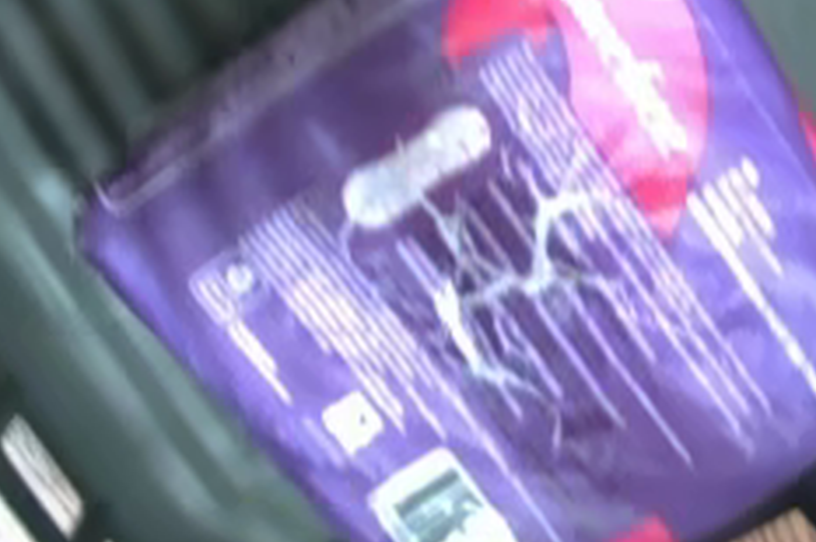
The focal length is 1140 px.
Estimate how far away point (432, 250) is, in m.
0.207
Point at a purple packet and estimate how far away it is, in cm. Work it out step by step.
Position in the image: (481, 236)
Opposite edges: (319, 2), (722, 525)
Apparent size = √((722 - 319)² + (525 - 2)²) = 660 px
Physical size ≈ 12.8 cm
Depth = focal length · physical size / apparent size = 1140 · 12.8 / 660 = 22.1 cm
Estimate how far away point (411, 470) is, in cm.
21.5
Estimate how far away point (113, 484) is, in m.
0.261
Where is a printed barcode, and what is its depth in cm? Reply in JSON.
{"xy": [450, 533], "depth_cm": 21.8}
